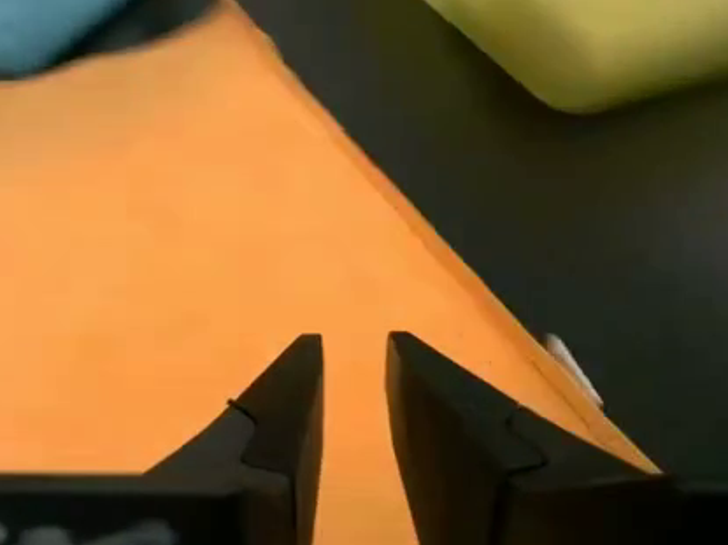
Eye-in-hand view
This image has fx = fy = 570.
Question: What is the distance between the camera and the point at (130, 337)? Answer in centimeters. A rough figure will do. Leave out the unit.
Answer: 18

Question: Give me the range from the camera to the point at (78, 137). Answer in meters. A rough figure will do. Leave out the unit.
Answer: 0.25

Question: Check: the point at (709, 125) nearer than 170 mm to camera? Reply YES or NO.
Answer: NO

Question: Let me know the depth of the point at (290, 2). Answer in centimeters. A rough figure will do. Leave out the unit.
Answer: 34

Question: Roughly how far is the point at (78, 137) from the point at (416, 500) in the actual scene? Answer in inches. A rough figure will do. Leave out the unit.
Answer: 9

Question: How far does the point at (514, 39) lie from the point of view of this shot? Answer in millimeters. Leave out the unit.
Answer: 257

